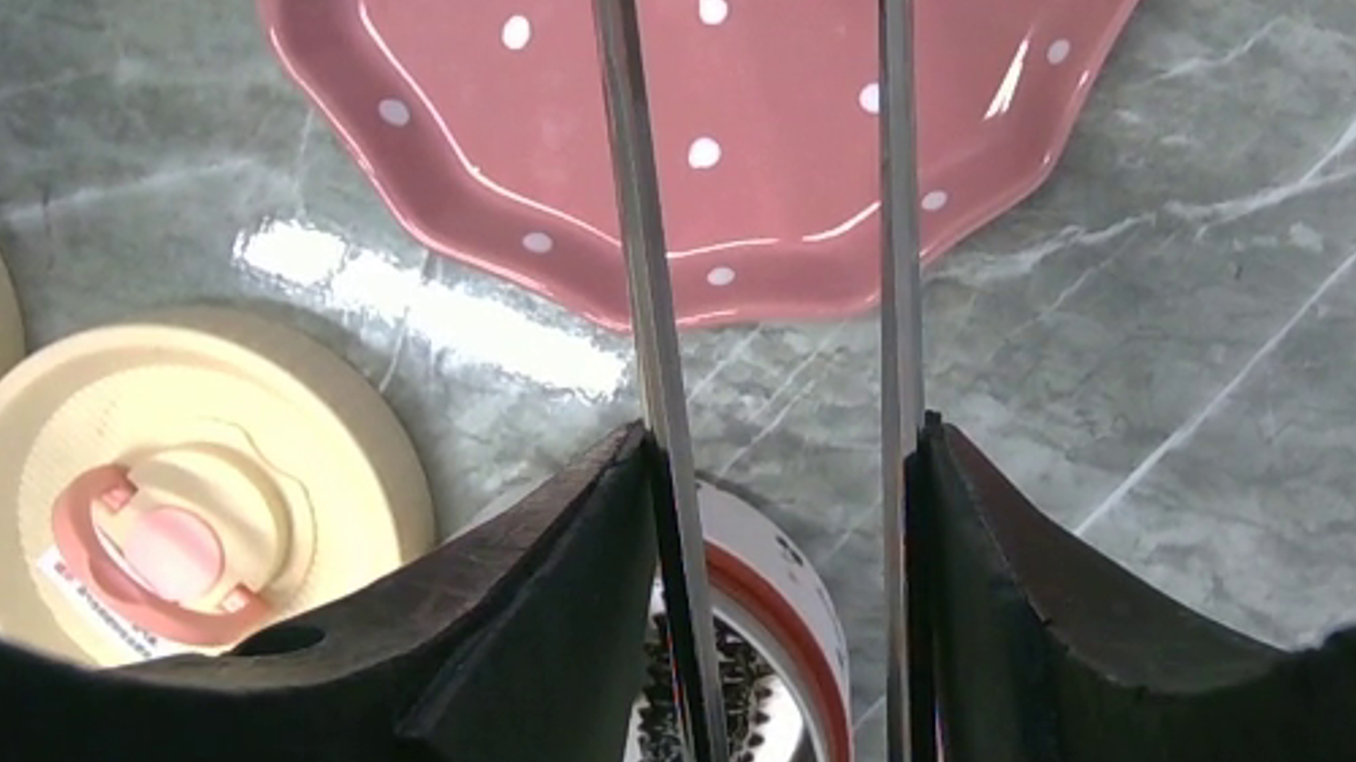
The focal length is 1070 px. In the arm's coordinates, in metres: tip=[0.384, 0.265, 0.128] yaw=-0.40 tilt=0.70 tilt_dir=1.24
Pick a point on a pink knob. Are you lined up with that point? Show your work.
Pink knob: at (164, 549)
Going straight down, the gripper lands at: (826, 322)
Offset right in the picture: about -0.163 m
Offset up in the picture: about -0.059 m
Picture right, in the arm's axes = (cos(yaw), sin(yaw)) = (cos(-0.40), sin(-0.40)) = (0.921, -0.389)
Picture up, in the arm's axes = (-sin(yaw), cos(yaw)) = (0.389, 0.921)
Move = offset right * picture right + offset up * picture up = -0.163 * (0.921, -0.389) + (-0.059) * (0.389, 0.921) = (-0.173, 0.009) m
New position = tip + move = (0.384, 0.265) + (-0.173, 0.009) = (0.211, 0.274) m
Distance to move = sqrt((-0.173)^2 + 0.009^2) = 0.173 m
Lined up (within 0.02 m)? 0.173 >= 0.02, so no
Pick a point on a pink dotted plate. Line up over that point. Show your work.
Pink dotted plate: at (478, 74)
Going straight down, the gripper lands at: (826, 322)
Offset right in the picture: about -0.081 m
Offset up in the picture: about 0.055 m
Picture right, in the arm's axes = (cos(yaw), sin(yaw)) = (cos(-0.40), sin(-0.40)) = (0.921, -0.389)
Picture up, in the arm's axes = (-sin(yaw), cos(yaw)) = (0.389, 0.921)
Move = offset right * picture right + offset up * picture up = -0.081 * (0.921, -0.389) + 0.055 * (0.389, 0.921) = (-0.053, 0.082) m
New position = tip + move = (0.384, 0.265) + (-0.053, 0.082) = (0.331, 0.347) m
Distance to move = sqrt((-0.053)^2 + 0.082^2) = 0.098 m
Lined up already (within 0.02 m)? 0.098 >= 0.02, so no
